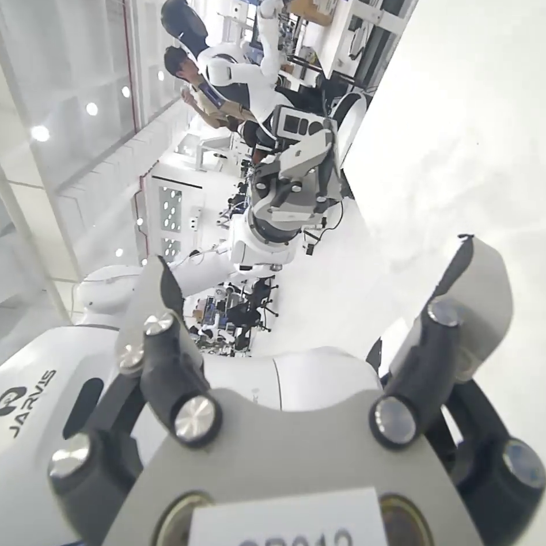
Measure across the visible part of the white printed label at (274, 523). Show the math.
Physical span: about 3.3 cm
Endpoints: (192, 523), (382, 523)
Apparent span = 382 - 192 = 190 px
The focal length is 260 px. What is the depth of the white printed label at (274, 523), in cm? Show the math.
Depth = focal length * physical span / apparent span = 260 * 3.3 / 190 = 4.5 cm
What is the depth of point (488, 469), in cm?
6.3
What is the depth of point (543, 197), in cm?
20.2
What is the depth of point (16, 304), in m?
4.70
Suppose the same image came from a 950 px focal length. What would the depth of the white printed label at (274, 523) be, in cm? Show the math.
Depth = focal length * physical span / apparent span = 950 * 3.3 / 190 = 16.5 cm
